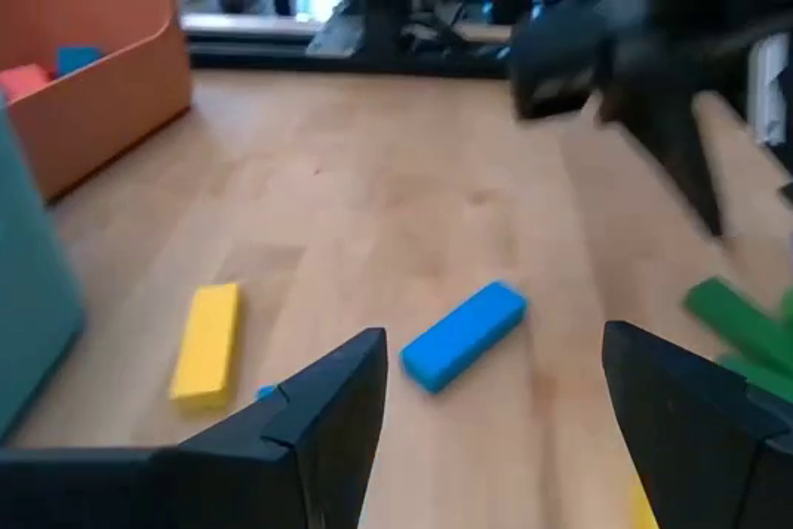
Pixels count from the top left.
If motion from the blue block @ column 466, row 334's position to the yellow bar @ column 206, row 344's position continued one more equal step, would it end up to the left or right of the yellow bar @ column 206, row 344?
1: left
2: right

1

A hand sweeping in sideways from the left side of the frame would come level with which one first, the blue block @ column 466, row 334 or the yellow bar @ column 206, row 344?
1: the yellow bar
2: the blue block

1

